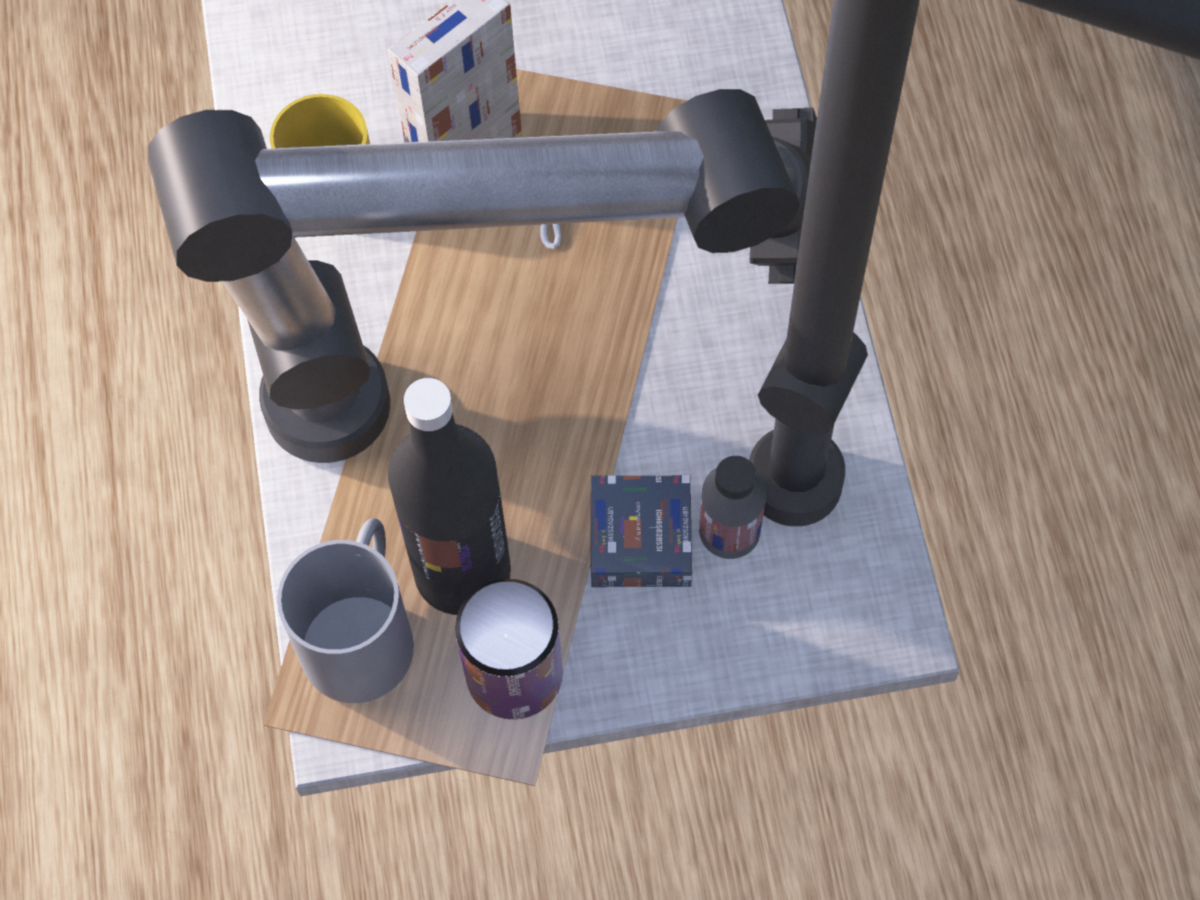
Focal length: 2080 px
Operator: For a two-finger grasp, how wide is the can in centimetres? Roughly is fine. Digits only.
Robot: 7
